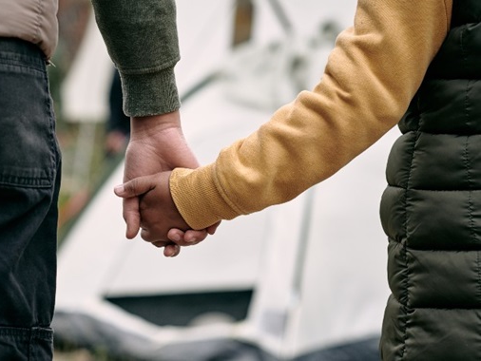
In real life, the ribbed cuff located at (199, 197) is about 0.09m long.
Going straight from the ribbed cuff located at (199, 197) to the pants pocket located at (6, 119) covers 0.37m.
